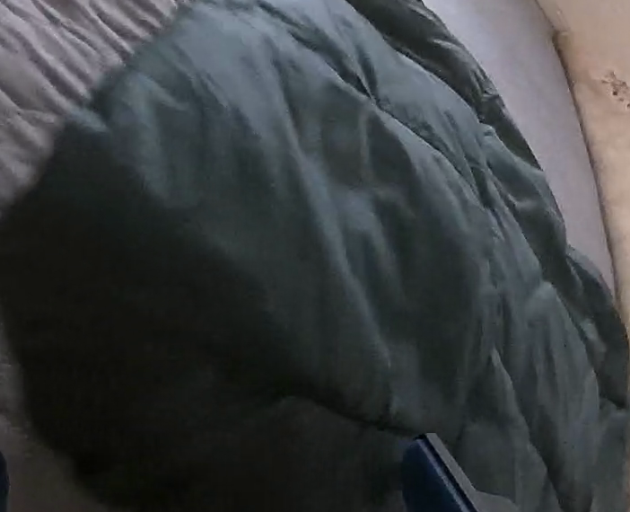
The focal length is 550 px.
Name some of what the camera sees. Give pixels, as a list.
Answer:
- dark quilted jacket (302, 233)

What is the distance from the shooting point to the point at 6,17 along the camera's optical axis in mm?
178

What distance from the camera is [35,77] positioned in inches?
6.98

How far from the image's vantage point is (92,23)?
210 mm

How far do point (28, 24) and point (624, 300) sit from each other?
3.278 feet

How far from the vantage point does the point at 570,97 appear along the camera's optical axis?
4.613 feet

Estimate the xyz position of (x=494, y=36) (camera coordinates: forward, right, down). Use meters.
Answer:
(0.855, 0.319, -0.373)

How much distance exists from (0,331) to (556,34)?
206.7cm

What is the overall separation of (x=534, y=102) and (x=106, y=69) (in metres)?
0.847

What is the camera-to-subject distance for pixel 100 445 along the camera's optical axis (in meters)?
0.136

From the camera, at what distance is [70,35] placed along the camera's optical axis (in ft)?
0.650

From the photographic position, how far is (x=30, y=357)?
0.459 ft

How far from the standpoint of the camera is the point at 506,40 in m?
0.936

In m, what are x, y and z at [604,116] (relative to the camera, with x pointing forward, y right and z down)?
(1.362, 0.831, -0.399)

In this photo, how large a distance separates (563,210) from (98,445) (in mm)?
760
